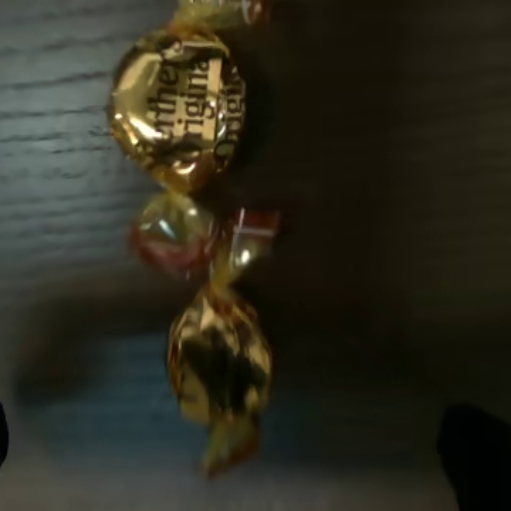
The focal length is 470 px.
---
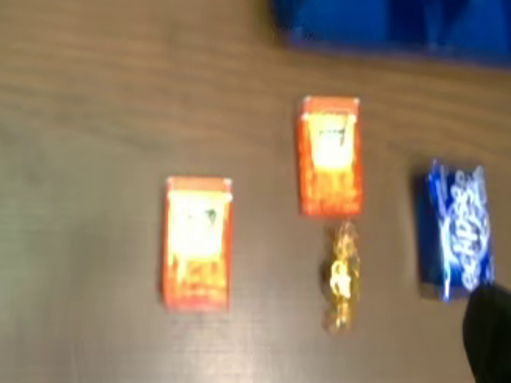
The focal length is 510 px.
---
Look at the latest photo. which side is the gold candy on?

Right.

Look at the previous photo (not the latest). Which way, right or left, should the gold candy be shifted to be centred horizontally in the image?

Right.

